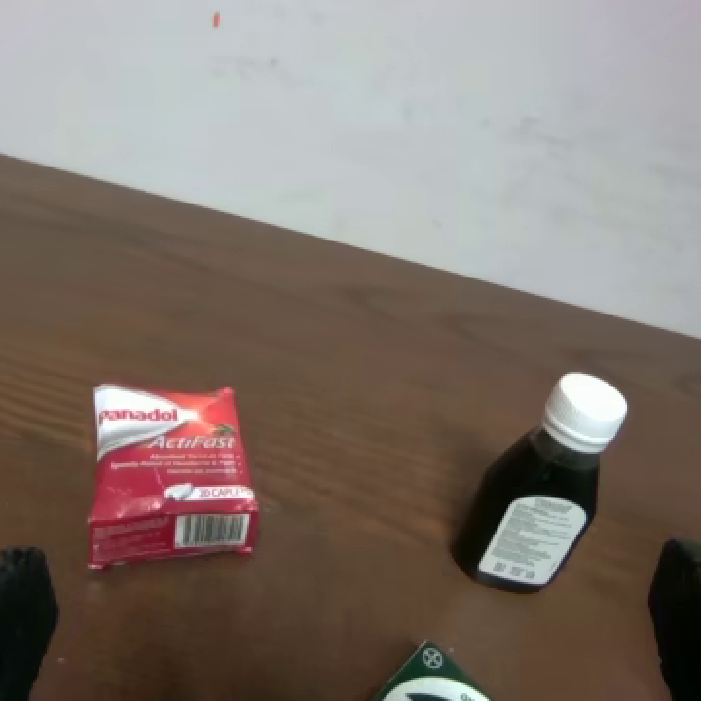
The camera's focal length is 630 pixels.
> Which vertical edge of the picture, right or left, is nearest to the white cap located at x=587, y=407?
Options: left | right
right
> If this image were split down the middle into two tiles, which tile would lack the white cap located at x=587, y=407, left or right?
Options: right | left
left
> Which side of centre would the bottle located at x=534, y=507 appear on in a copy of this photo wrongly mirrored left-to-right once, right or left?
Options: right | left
left
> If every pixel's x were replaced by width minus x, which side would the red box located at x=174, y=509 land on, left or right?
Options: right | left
right
